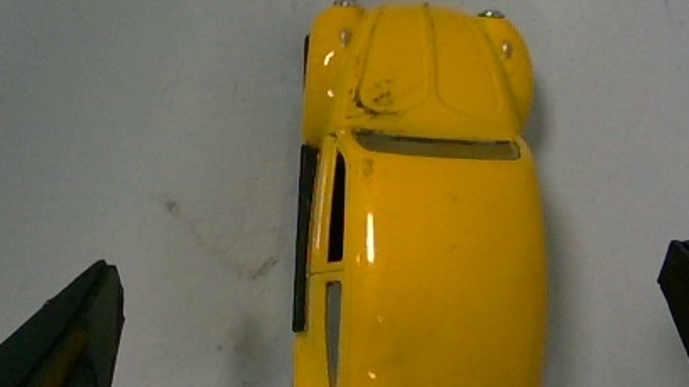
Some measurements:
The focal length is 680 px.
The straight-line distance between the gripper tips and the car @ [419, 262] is 1.1 cm.
